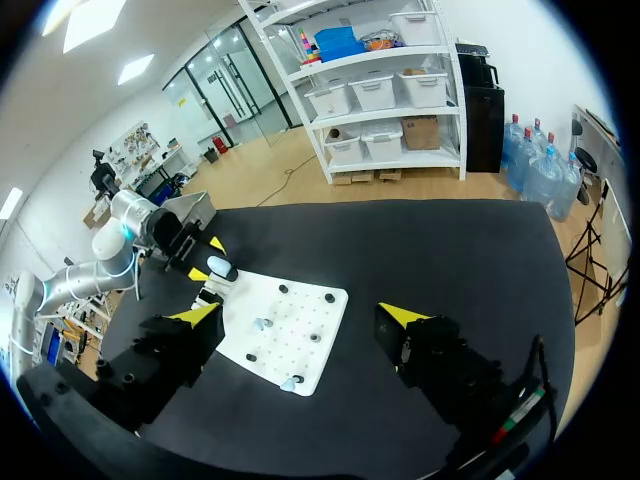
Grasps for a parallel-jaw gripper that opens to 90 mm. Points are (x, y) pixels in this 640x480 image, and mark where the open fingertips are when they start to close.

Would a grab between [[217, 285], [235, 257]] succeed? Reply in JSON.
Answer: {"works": true}

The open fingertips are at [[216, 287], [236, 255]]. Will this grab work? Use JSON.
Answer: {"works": true}

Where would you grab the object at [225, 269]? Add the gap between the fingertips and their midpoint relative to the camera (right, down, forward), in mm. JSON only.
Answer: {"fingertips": [[220, 283], [230, 261]], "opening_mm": 50, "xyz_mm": [-153, 73, 372]}

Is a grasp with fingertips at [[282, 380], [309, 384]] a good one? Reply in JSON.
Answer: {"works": true}

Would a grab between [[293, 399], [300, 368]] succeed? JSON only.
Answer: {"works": true}

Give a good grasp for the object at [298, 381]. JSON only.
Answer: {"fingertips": [[284, 378], [309, 388]]}

